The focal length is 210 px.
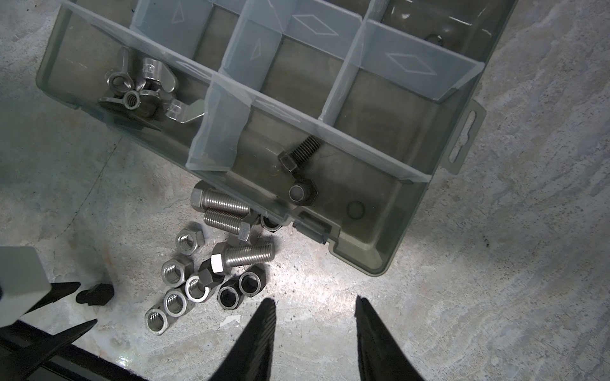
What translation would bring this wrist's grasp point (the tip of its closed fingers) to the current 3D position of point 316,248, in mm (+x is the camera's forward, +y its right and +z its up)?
(96, 5, 0)

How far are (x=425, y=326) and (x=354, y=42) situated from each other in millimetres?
206

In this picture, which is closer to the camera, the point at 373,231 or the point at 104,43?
the point at 373,231

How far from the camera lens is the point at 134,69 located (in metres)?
0.205

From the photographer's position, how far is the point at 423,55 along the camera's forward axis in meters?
0.132

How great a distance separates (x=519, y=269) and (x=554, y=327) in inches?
1.90

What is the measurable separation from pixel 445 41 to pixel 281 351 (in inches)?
11.17

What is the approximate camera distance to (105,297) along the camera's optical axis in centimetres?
20.9

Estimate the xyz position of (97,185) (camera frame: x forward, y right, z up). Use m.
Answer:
(0.219, -0.219, 0.002)

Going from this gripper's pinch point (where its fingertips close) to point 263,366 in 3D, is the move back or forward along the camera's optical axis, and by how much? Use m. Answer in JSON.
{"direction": "back", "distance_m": 0.018}

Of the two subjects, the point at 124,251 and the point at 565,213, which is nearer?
the point at 565,213

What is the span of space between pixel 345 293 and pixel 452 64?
174mm

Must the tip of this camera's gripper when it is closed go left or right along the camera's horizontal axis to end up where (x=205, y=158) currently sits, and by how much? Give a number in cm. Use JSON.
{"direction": "left", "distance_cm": 7.5}

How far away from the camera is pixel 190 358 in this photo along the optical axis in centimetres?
20.7

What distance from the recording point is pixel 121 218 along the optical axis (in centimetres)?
21.6

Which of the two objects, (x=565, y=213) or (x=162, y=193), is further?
(x=162, y=193)

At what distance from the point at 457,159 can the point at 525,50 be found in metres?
0.117

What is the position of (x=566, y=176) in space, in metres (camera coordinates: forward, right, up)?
(0.164, 0.194, 0.008)

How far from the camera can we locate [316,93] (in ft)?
0.611

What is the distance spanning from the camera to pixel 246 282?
0.191 m

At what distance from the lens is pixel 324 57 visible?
7.27 inches

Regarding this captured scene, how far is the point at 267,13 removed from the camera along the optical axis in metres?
0.154

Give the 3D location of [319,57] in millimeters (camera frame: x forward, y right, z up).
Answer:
(185, 6, 105)

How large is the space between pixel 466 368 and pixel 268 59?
28.9 cm

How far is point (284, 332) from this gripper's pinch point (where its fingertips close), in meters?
0.126
